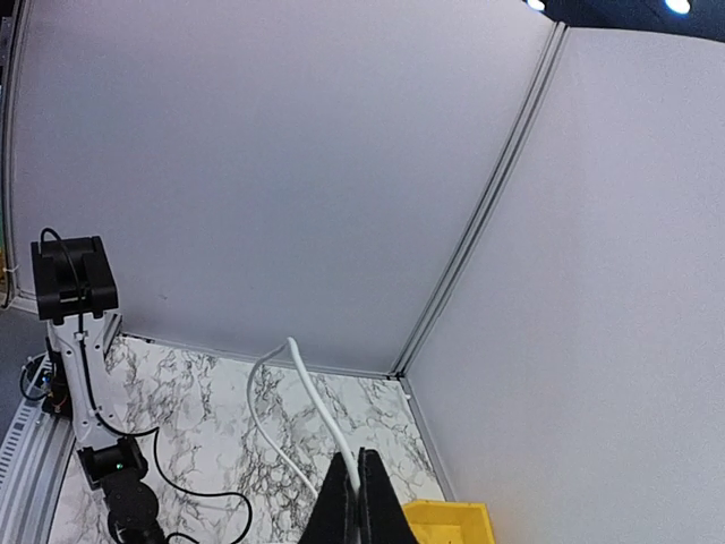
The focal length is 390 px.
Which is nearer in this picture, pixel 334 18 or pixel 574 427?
pixel 574 427

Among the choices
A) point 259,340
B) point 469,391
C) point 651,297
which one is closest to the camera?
point 651,297

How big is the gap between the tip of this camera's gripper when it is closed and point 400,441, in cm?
78.5

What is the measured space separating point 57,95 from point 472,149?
86.6cm

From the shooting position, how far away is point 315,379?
2.916ft

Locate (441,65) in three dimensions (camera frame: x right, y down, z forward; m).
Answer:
(0.173, -0.402, 0.687)

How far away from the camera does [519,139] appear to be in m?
0.780

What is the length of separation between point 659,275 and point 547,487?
368 mm

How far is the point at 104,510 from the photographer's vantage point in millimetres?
432

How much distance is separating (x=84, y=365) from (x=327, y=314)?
2.044 feet

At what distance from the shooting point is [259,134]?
2.270 feet

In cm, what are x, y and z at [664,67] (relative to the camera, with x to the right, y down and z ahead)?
(50.0, -32.4, 43.0)

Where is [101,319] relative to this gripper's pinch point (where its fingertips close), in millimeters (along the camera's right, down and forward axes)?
(-269, 1, 261)

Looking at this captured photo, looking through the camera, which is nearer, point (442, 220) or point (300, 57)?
point (300, 57)

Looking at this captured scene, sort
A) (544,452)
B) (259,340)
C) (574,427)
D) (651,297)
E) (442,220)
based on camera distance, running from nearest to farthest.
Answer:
(651,297)
(574,427)
(544,452)
(442,220)
(259,340)

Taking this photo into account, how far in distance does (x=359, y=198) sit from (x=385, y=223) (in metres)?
0.084

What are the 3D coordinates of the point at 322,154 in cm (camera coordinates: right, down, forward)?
(-6.0, -22.2, 73.6)

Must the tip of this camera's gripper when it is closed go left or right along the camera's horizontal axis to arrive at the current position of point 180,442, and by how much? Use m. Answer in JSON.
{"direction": "left", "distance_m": 0.310}

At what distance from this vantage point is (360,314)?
0.944 metres

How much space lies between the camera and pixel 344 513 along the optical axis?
0.065 m

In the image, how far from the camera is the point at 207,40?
0.583m

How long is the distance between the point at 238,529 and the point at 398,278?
0.632 metres

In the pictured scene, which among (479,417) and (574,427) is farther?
(479,417)

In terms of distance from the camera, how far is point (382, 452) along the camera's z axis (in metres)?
0.756

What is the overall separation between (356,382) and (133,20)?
91.9cm

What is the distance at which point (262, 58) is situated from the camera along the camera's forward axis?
0.621 meters

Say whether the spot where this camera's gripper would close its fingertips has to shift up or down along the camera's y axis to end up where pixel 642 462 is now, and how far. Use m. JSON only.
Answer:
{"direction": "down", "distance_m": 0.205}
